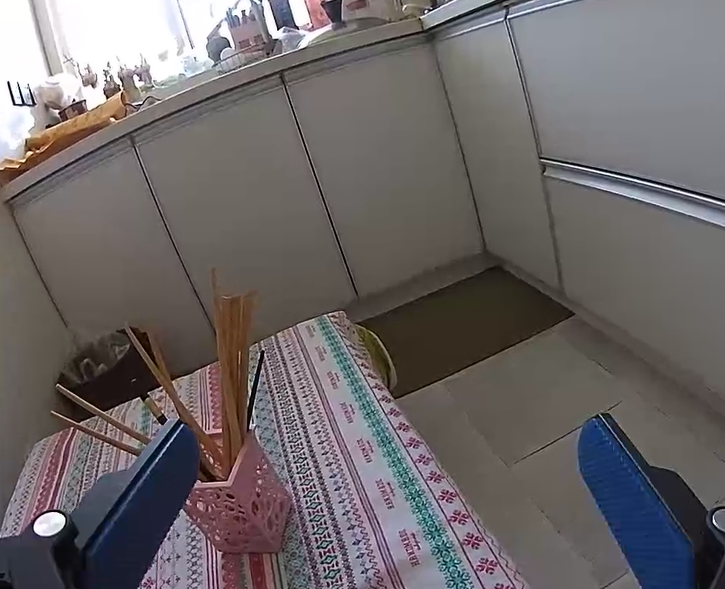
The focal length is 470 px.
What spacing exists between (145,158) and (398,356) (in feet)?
2.60

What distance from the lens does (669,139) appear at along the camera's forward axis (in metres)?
0.53

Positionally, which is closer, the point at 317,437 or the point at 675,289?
the point at 317,437

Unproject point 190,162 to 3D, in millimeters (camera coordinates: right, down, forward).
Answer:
(-419, -316, 1068)

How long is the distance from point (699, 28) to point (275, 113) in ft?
3.04

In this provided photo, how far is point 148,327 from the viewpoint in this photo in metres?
1.18

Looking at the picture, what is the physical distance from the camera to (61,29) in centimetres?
134.8

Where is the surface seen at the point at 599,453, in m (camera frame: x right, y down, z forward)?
(0.054, 0.037, 0.095)

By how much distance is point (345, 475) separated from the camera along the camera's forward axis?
1.465ft

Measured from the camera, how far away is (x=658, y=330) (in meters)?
0.71

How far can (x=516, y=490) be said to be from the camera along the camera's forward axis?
2.302 ft

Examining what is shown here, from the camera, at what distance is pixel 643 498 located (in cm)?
7.4

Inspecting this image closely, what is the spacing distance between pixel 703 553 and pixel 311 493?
426mm

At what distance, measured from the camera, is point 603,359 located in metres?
0.89

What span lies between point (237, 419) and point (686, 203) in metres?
0.62

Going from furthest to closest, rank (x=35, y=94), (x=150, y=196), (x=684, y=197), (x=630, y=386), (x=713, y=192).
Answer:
(x=35, y=94) > (x=150, y=196) > (x=630, y=386) > (x=684, y=197) > (x=713, y=192)

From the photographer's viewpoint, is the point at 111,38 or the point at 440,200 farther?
the point at 111,38

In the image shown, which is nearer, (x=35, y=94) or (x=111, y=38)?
(x=35, y=94)

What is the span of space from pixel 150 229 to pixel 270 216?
30.9 centimetres

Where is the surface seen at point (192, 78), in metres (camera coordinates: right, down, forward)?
(-0.611, -0.755, 1.480)

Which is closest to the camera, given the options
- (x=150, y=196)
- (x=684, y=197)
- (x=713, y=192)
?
(x=713, y=192)

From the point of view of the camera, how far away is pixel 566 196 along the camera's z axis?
845 millimetres

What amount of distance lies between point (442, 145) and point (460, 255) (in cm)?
32.1
